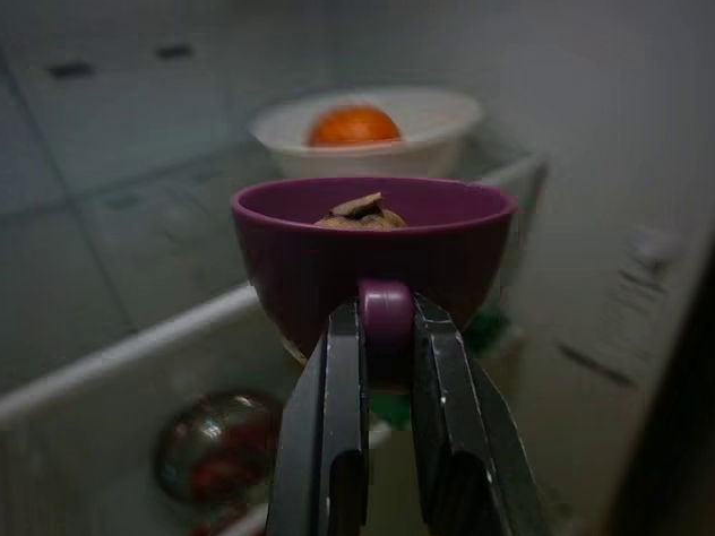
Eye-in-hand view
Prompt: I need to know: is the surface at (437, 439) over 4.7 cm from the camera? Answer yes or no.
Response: yes

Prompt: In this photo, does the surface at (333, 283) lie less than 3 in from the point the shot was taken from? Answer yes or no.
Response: no

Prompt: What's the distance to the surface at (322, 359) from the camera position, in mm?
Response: 84 mm

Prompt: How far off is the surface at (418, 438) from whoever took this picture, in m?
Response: 0.082 m

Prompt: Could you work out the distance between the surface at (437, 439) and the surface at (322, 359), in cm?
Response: 2.5 cm

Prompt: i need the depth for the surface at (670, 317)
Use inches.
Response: 13.0 in

